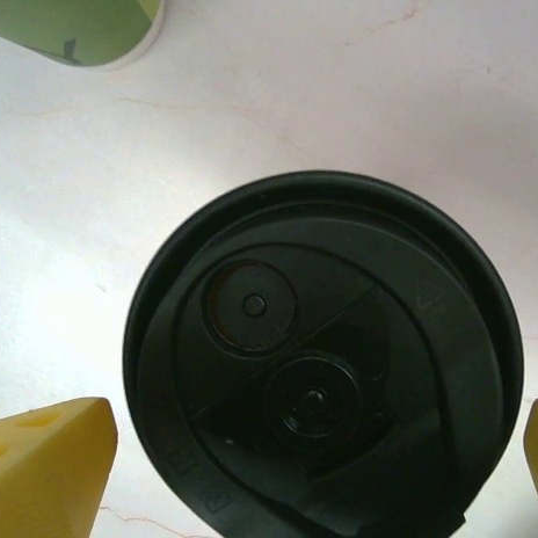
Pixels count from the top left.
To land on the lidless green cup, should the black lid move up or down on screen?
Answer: Up.
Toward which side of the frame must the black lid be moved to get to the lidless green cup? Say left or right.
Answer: Left.
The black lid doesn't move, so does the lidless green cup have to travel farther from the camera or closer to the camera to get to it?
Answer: Closer.
